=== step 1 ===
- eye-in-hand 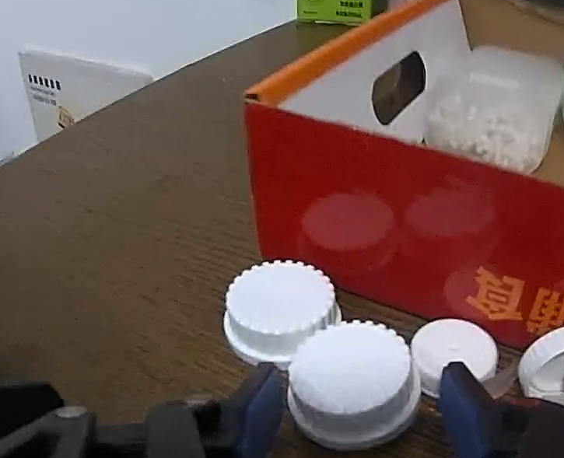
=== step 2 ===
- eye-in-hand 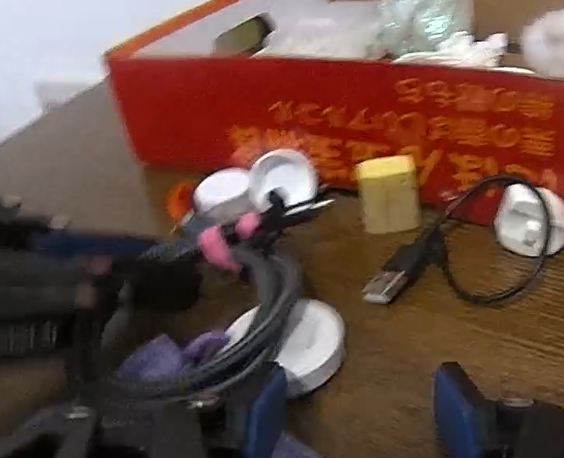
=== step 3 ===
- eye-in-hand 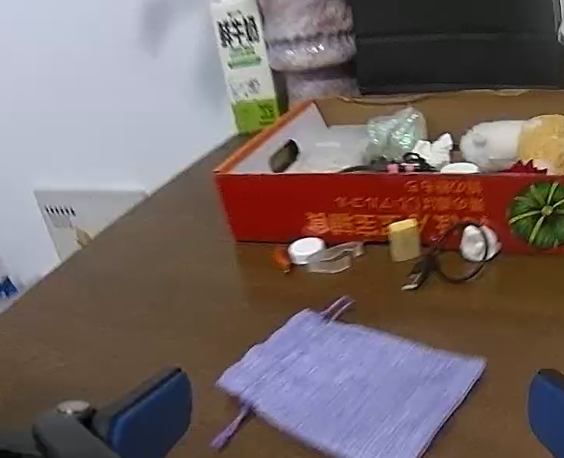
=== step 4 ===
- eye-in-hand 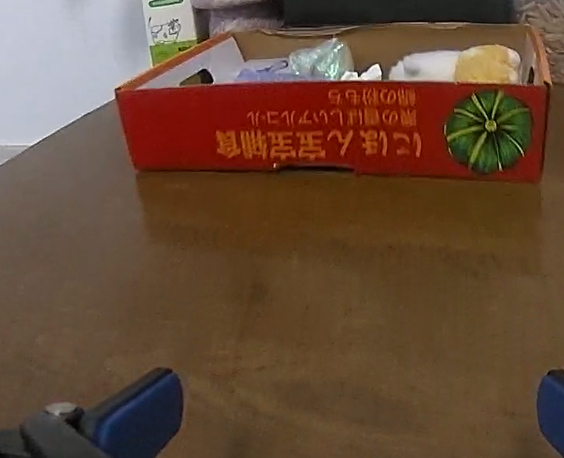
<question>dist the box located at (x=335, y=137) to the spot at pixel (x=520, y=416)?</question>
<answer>24.5cm.</answer>
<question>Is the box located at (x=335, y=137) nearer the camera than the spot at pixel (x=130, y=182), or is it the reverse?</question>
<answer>The box located at (x=335, y=137).</answer>
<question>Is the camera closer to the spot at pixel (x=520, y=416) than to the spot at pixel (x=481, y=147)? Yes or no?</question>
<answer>Yes.</answer>
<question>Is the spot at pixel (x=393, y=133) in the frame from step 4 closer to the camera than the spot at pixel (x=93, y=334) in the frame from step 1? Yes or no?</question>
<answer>No.</answer>
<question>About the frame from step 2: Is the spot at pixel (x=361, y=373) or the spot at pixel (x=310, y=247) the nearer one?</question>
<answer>The spot at pixel (x=361, y=373).</answer>
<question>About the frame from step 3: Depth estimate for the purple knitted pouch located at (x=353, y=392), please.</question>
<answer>33.1cm.</answer>
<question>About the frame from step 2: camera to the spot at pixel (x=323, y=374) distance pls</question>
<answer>17.6cm.</answer>
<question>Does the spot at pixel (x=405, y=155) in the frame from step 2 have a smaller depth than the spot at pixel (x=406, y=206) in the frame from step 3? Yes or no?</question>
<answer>Yes.</answer>
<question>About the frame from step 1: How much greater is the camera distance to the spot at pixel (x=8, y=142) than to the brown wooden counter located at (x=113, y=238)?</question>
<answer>104.8cm.</answer>
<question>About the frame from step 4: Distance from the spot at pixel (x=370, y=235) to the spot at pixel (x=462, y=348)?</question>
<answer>11.0cm.</answer>
